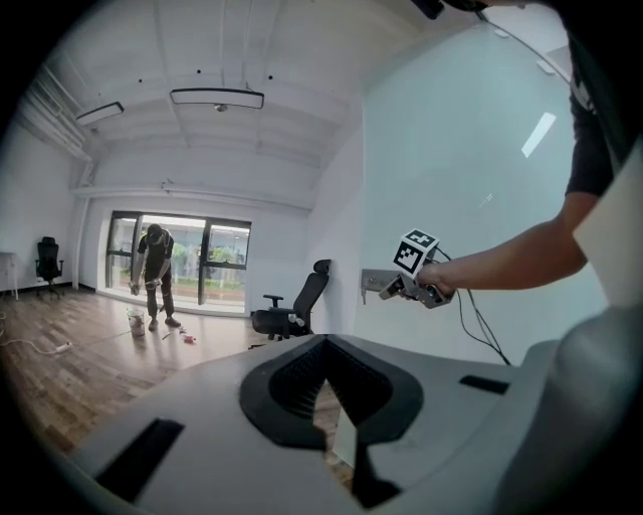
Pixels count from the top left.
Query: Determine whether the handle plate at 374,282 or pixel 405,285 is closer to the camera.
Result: Pixel 405,285.
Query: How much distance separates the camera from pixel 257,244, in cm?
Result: 272.5 centimeters.
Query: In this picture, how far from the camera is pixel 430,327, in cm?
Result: 37.4 centimeters.
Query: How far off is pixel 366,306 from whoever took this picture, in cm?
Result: 58.0 centimeters.
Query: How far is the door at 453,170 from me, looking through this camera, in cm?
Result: 33.4 centimeters.
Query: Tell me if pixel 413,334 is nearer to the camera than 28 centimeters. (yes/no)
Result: No.
